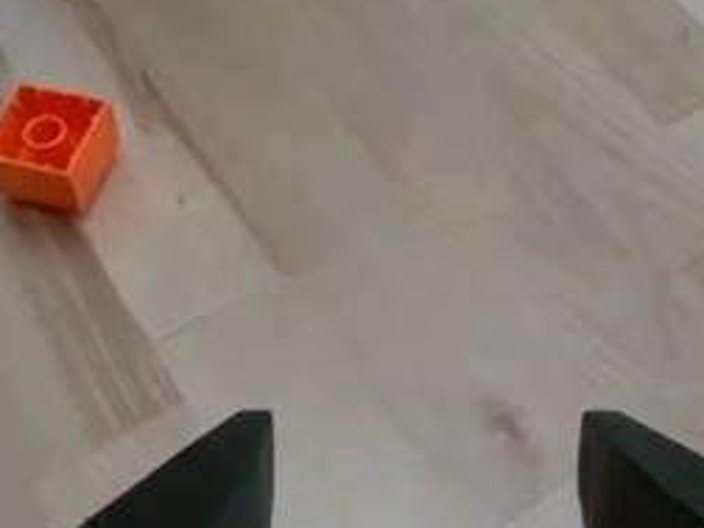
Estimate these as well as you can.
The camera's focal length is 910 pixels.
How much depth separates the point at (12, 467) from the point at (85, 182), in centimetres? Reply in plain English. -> My estimate is 3.9 cm.
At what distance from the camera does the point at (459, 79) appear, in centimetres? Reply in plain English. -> Estimated at 32.6 cm.
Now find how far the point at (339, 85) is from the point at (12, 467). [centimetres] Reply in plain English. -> They're about 16.8 cm apart.
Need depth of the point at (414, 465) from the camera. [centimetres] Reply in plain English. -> Roughly 24.6 cm.
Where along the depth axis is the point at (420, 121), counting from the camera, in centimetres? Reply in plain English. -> Looks like 31.5 cm.
